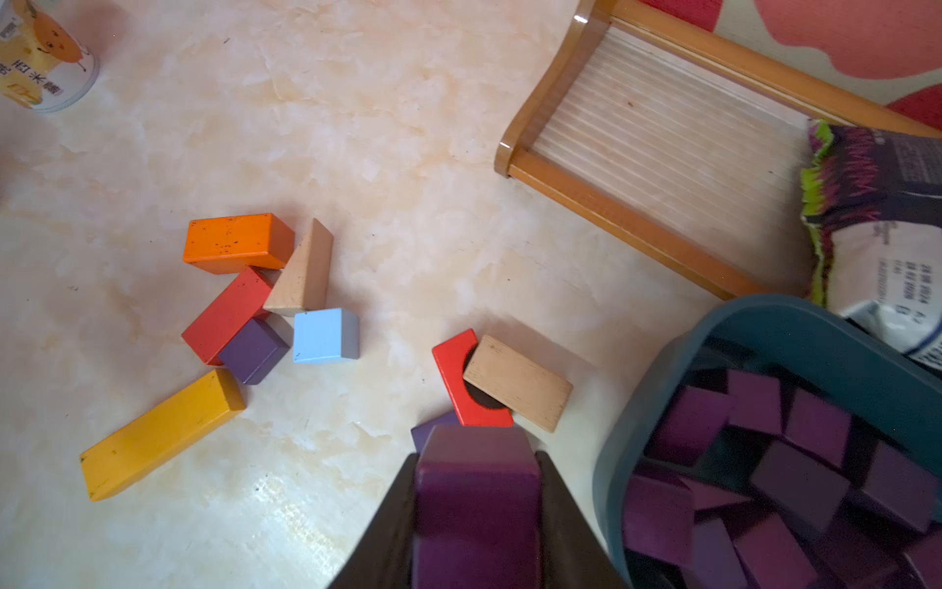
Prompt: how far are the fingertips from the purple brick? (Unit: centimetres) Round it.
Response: 2 centimetres

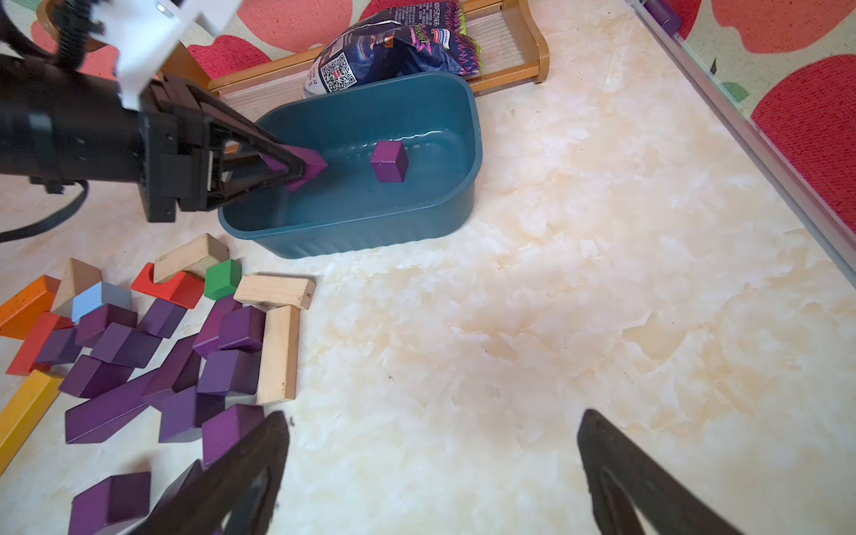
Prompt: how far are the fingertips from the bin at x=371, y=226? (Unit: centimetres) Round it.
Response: 18 centimetres

